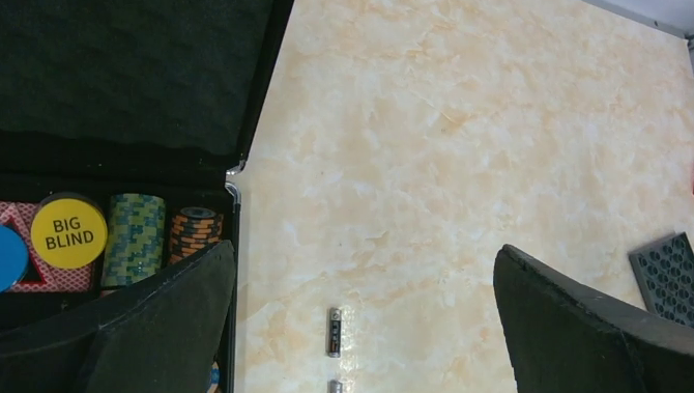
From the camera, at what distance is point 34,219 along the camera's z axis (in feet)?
1.04

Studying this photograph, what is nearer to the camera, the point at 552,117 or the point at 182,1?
the point at 182,1

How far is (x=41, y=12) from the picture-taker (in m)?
0.26

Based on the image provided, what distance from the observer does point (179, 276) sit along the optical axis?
0.370 ft

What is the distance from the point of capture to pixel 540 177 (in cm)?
56.6

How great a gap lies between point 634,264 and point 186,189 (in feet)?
1.89

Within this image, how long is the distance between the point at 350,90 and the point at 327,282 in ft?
0.67

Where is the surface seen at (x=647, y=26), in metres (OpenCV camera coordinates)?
(0.524, -0.296, 0.757)

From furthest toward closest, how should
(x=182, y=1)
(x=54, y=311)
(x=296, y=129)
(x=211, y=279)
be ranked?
(x=296, y=129) > (x=54, y=311) > (x=182, y=1) > (x=211, y=279)

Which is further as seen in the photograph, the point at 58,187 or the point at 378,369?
the point at 378,369

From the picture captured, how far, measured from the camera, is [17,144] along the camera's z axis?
0.32 m

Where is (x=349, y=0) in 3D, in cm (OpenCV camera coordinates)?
(0.3, -22.4, 51.2)

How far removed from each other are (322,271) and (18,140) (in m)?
0.26

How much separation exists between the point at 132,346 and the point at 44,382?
0.02 metres

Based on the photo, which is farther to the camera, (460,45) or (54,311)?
(460,45)

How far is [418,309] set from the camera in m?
0.45

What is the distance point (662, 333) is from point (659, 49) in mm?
876

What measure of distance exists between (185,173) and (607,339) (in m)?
0.33

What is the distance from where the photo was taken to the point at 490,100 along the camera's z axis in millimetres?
563

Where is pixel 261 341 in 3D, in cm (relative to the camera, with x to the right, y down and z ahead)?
(-7.4, 12.5, 38.8)

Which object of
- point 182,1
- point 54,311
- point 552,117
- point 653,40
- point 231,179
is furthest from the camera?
point 653,40

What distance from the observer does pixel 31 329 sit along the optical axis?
7.9 centimetres

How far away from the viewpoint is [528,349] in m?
0.12
